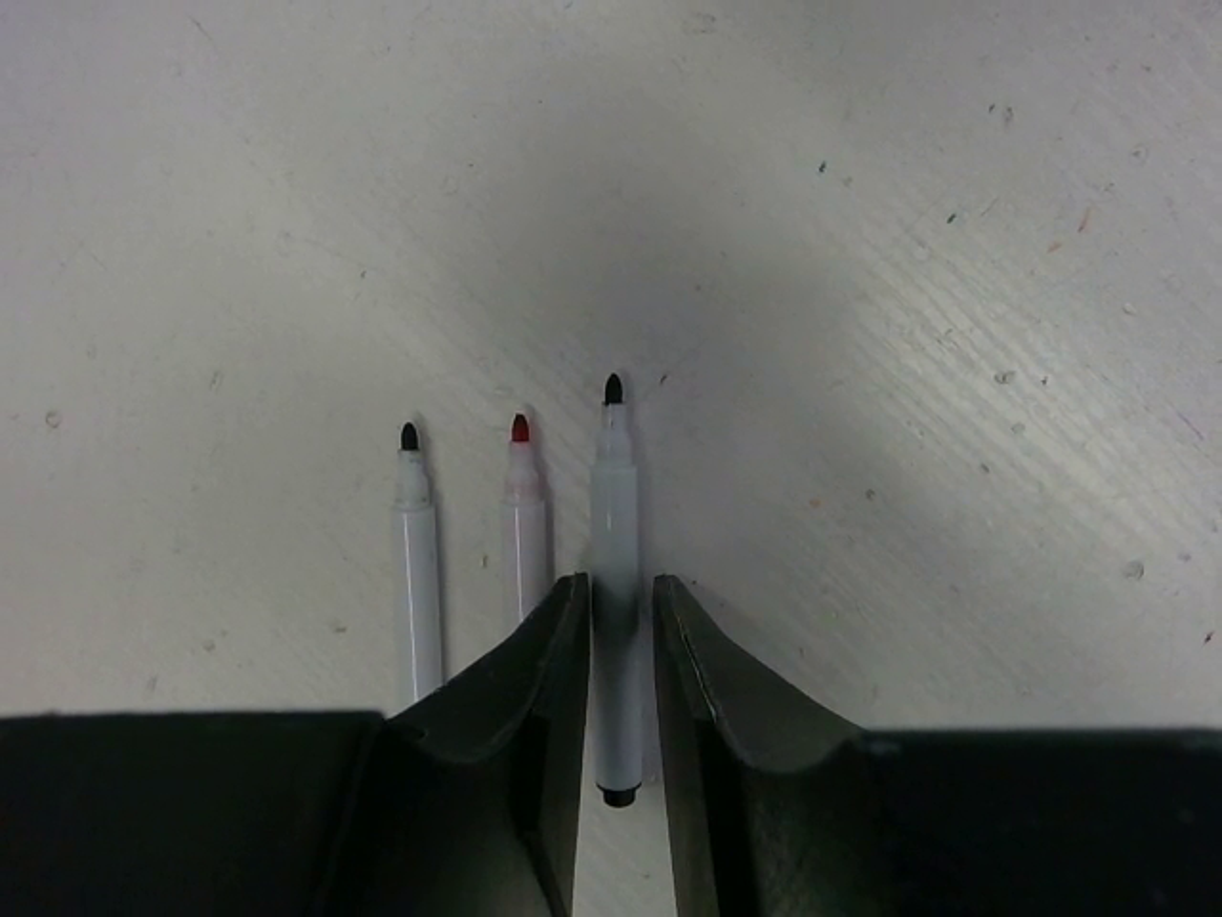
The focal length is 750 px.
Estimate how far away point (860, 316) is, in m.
0.136
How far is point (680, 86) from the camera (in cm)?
13.5
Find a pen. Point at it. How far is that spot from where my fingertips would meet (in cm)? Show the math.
Where the fingertips would meet: at (619, 561), depth ≈ 14.9 cm
Pen: at (613, 478), depth ≈ 14.9 cm
Ahead = object depth − fingertip depth = 14.9 − 14.9 = 0.0 cm
Right of the fingertips ≈ -0.1 cm
Down from the fingertips ≈ -1.6 cm
Distance = √(ahead² + right² + down²) = √(0.0² + (-0.1)² + (-1.6)²) = 1.6 cm
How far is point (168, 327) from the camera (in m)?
0.166
